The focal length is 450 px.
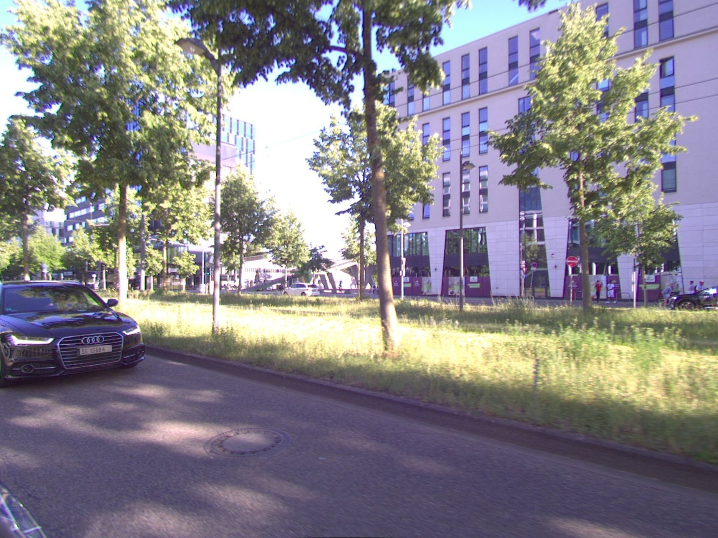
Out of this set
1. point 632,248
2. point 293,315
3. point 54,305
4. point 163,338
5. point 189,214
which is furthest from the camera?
point 189,214

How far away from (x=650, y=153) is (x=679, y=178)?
2458cm

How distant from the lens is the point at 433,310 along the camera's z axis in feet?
56.5

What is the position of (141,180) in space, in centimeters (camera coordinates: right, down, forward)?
(-538, -214, 1099)

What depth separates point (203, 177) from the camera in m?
12.0

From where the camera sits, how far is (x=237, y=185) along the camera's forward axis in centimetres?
2724

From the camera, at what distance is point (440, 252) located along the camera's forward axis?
155 ft

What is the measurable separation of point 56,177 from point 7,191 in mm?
2043

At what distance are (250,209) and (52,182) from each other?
10.1 m

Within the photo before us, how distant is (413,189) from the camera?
65.5 feet

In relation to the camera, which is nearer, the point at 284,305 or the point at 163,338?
the point at 163,338

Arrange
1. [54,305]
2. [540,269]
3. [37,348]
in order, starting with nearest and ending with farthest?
[37,348] → [54,305] → [540,269]

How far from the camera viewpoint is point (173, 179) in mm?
11292

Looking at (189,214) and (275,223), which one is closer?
(275,223)

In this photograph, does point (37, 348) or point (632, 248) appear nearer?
point (37, 348)

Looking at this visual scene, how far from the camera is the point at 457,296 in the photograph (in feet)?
151

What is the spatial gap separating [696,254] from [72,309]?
1545 inches

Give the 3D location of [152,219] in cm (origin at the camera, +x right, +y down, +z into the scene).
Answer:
(-1679, -387, 3612)

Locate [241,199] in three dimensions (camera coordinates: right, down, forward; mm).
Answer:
(-7875, -4510, 29753)

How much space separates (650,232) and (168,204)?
104ft

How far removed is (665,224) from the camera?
22.5 meters

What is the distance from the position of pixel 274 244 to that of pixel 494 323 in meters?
30.2

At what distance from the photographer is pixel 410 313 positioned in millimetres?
17115
